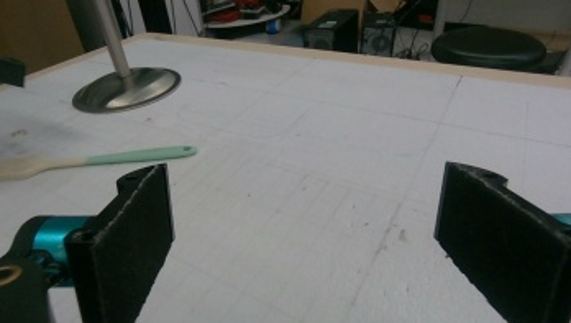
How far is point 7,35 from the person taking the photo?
1.533 meters

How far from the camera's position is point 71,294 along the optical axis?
0.216 meters

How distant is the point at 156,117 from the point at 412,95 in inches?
11.69

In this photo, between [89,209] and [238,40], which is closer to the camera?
[89,209]

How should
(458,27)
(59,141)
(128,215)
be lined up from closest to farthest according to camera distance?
(128,215) < (59,141) < (458,27)

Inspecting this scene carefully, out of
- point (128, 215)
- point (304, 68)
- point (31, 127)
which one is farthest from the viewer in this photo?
point (304, 68)

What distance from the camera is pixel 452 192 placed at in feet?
0.321

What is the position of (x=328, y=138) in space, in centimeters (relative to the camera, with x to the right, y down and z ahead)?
(4.2, -2.2, 35.1)

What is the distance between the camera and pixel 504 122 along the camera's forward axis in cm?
35.5

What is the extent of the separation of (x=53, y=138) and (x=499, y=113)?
0.478m

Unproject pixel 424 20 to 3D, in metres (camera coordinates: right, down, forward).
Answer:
(1.035, -1.058, 2.745)

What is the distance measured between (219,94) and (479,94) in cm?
30.5

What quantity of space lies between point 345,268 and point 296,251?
0.110 feet

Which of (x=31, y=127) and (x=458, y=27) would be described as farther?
(x=458, y=27)

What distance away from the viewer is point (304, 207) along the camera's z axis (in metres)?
0.272

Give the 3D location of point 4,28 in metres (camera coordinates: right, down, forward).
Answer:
(-1.246, -0.590, 1.518)

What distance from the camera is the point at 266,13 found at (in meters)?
3.109

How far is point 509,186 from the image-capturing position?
0.277 metres

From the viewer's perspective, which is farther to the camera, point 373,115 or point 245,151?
point 373,115

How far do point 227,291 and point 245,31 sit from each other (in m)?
3.169

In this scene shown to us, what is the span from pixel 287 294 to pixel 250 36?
3.047 m

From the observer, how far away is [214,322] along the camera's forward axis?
19.7 cm

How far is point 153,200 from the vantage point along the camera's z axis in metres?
0.089
